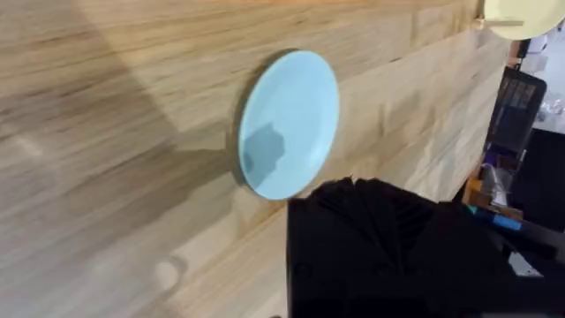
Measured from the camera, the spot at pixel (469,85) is 65.3 cm away.
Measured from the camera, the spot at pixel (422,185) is 60.3 cm away.
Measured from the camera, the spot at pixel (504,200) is 214.7 cm away.
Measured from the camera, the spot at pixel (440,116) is 55.8 cm away.
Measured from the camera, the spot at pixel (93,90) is 14.2 cm away.
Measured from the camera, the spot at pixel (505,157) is 217.1 cm away.
